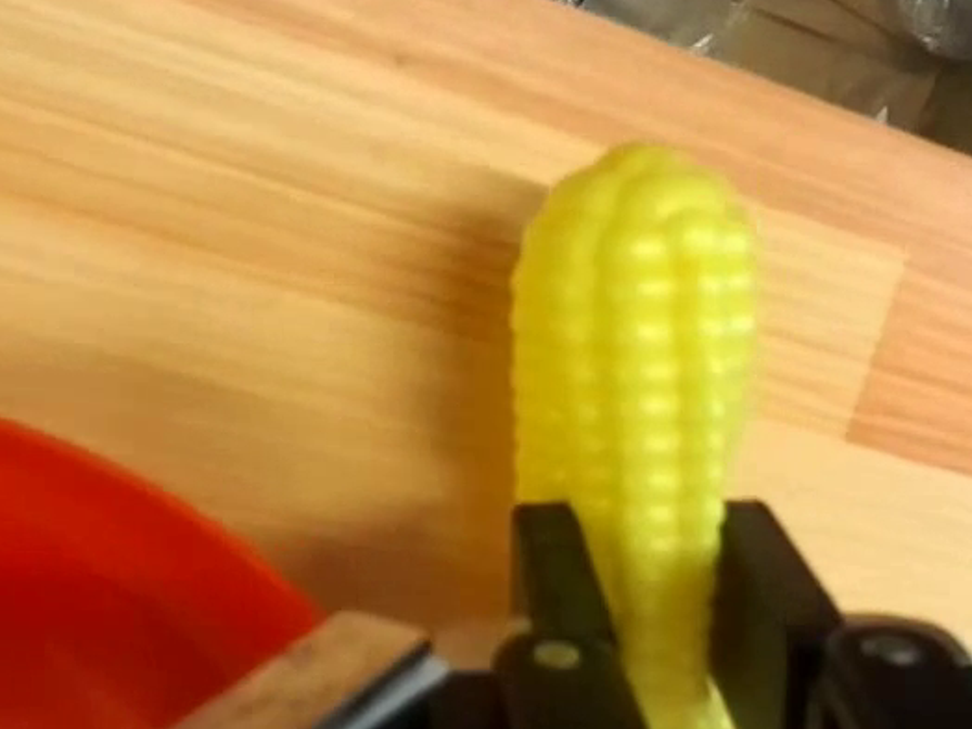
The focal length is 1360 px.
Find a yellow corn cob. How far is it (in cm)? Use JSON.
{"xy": [631, 277], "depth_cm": 16.3}
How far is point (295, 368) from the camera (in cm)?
18.1
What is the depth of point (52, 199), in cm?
16.7
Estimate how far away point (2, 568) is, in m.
0.17
